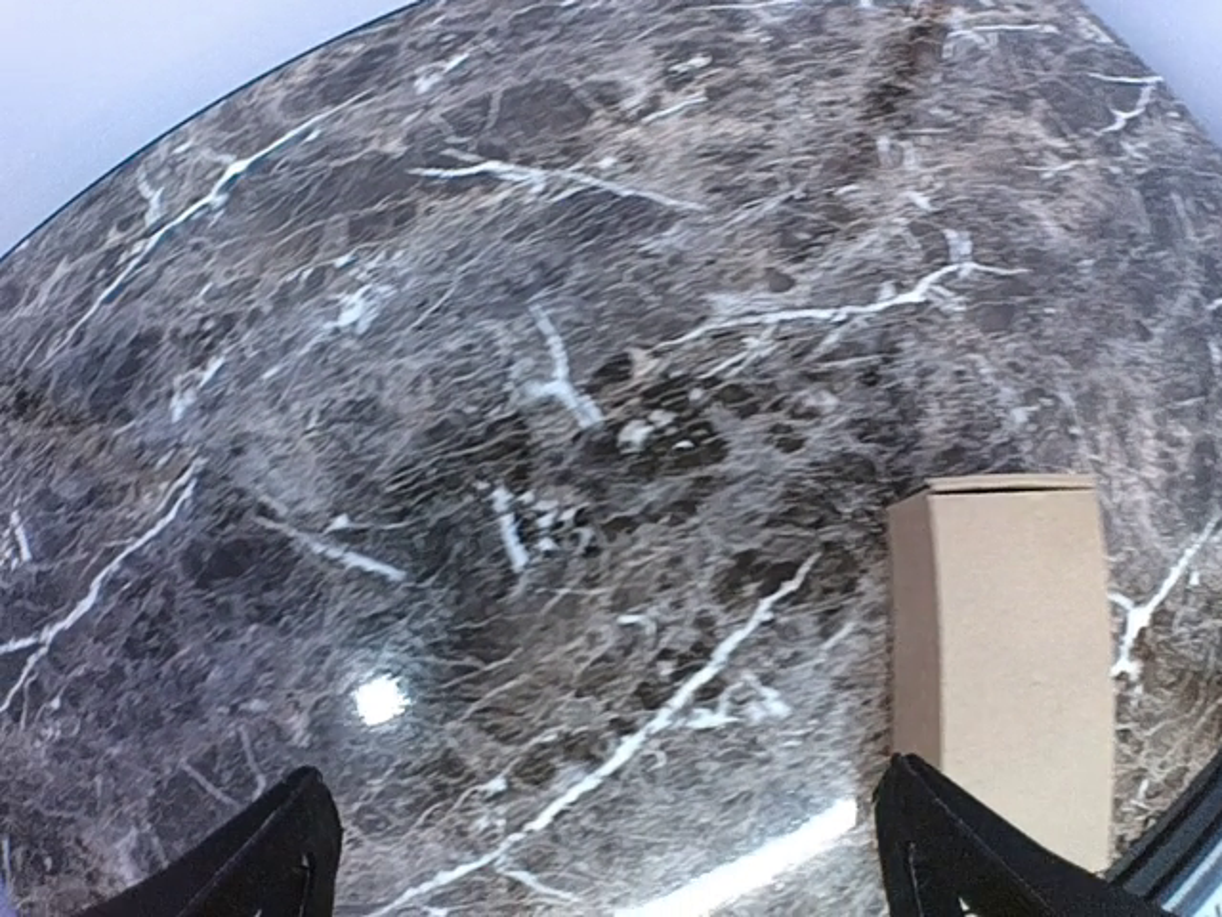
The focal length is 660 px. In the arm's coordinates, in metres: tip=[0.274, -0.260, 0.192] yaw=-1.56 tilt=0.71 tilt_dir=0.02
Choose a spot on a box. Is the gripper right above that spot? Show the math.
Box: pixel (999, 572)
Going straight down, the gripper lands at: (612, 711)
Gap right in the image ≈ 0.154 m
Gap up in the image ≈ 0.045 m
Image right, in the arm's axes = (cos(yaw), sin(yaw)) = (cos(-1.56), sin(-1.56)) = (0.011, -1.000)
Image up, in the arm's axes = (-sin(yaw), cos(yaw)) = (1.000, 0.011)
Move = gap right * image right + gap up * image up = 0.154 * (0.011, -1.000) + 0.045 * (1.000, 0.011) = (0.047, -0.154) m
New position = tip + move = (0.274, -0.260) + (0.047, -0.154) = (0.321, -0.414) m
Length of the move = sqrt(0.047^2 + (-0.154)^2) = 0.161 m
Lined up (within 0.02 m)? 0.161 >= 0.02, so no
